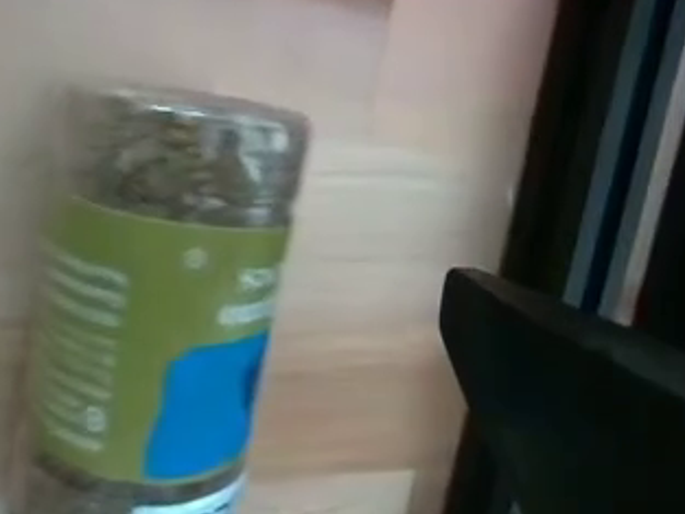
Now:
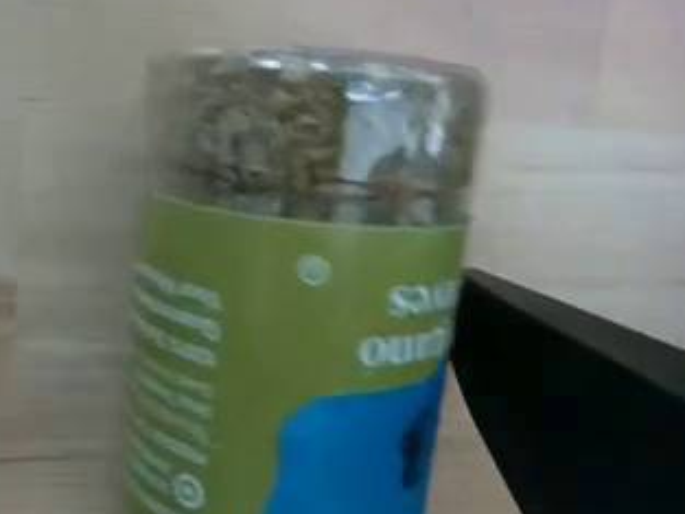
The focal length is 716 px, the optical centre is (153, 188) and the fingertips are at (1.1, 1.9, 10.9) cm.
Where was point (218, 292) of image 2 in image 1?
[125, 273]
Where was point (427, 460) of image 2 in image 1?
[256, 388]
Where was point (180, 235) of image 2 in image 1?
[97, 230]
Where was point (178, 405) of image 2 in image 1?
[87, 356]
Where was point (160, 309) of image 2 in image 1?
[74, 285]
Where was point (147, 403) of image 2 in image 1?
[61, 356]
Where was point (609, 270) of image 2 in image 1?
[371, 249]
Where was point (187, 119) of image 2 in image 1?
[102, 143]
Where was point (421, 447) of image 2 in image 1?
[254, 379]
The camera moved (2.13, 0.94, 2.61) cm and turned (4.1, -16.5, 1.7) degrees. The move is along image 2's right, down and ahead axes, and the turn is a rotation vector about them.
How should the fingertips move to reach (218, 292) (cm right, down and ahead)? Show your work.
Match in image 1: (125, 273)
Lens distortion: small
Without the rotation = (125, 273) rotated by (-4.1, 16.5, -1.7) degrees = (339, 327)
Disparity in x = 339 − 218 = 121 px
Pixels from centre = 339 − 153 = 186 px
Depth = (focal length × move right − pixels from centre × move ahead) ÷ disparity = (716 × 2.13 − 186 × 2.61) ÷ 121 = (1525.08 − 485.46) ÷ 121 = 1039.62 ÷ 121 = 8.6 cm
Right of the camera = (x − centre x) × depth ÷ focal length = (218 − 153) × 8.6 ÷ 716 = 0.8 cm
Down from the camera = (y − centre y) × depth ÷ focal length = (292 − 188) × 8.6 ÷ 716 = 1.2 cm
Offset = (right, down, depth) − fingertips = (0.8, 1.2, 8.6) − (1.1, 1.9, 10.9) = (-0.3, -0.7, -2.3) cm
Would closing now pinch that exact spot? maybe
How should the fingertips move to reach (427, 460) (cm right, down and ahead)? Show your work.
Match in image 1: (256, 388)
Lens distortion: small
Without the rotation = (256, 388) rotated by (-4.1, 16.5, -1.7) degrees = (495, 459)
Disparity in x = 495 − 427 = 68 px
Pixels from centre = 495 − 153 = 342 px
Depth = (focal length × move right − pixels from centre × move ahead) ÷ disparity = (716 × 2.13 − 342 × 2.61) ÷ 68 = (1525.08 − 892.62) ÷ 68 = 632.46 ÷ 68 = 9.3 cm
Right of the camera = (x − centre x) × depth ÷ focal length = (427 − 153) × 9.3 ÷ 716 = 3.6 cm
Down from the camera = (y − centre y) × depth ÷ focal length = (460 − 188) × 9.3 ÷ 716 = 3.5 cm
Offset = (right, down, depth) − fingertips = (3.6, 3.5, 9.3) − (1.1, 1.9, 10.9) = (2.5, 1.6, -1.6) cm
Would closing now pinch that exact spot? maybe
